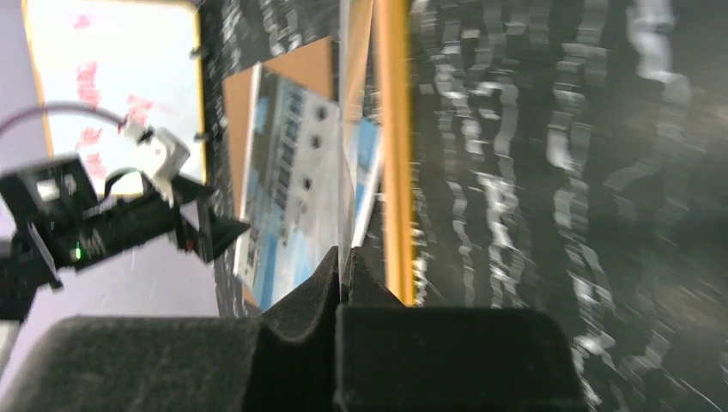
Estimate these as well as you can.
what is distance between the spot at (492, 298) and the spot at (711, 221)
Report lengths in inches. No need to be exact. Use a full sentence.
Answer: The vector from the spot at (492, 298) to the spot at (711, 221) has a length of 6in.
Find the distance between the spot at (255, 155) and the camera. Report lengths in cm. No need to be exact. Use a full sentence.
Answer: Seen from the camera, the spot at (255, 155) lies at a depth of 60cm.
